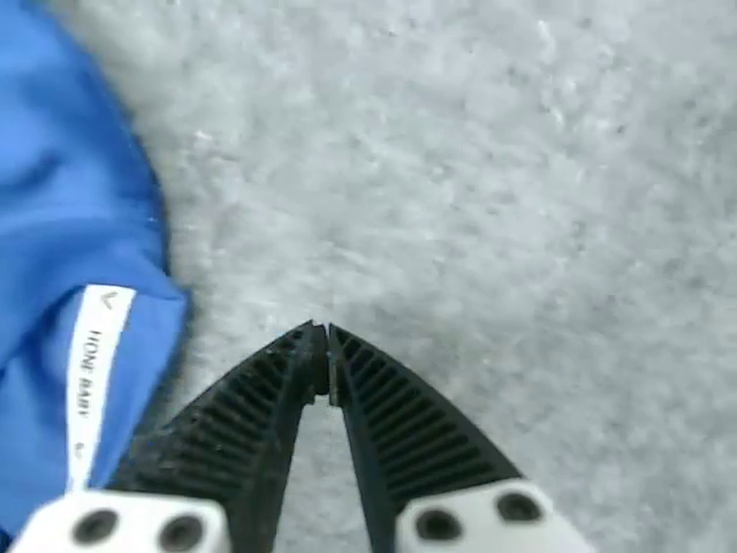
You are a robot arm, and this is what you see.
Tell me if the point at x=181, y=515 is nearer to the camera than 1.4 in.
No.
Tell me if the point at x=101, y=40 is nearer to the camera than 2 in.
No.
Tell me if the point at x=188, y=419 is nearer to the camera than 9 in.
Yes.
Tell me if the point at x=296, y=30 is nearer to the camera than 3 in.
No.
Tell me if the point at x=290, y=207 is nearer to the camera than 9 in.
Yes.
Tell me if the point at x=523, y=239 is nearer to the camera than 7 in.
Yes.
